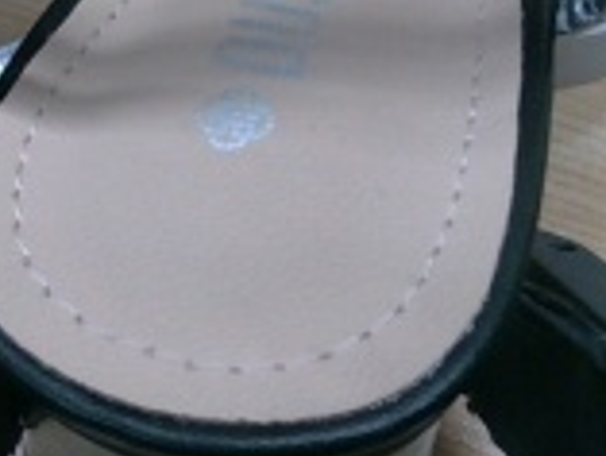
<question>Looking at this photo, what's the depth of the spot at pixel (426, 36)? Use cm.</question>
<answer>About 7.7 cm.</answer>
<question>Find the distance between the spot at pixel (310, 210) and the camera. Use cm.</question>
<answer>Its depth is about 6.4 cm.</answer>
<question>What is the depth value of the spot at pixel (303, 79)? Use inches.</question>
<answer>Roughly 2.9 in.</answer>
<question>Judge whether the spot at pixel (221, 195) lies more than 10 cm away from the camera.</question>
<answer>No.</answer>
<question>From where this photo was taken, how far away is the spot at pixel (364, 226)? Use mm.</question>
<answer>64 mm from the camera.</answer>
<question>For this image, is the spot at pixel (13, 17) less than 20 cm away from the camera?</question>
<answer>Yes.</answer>
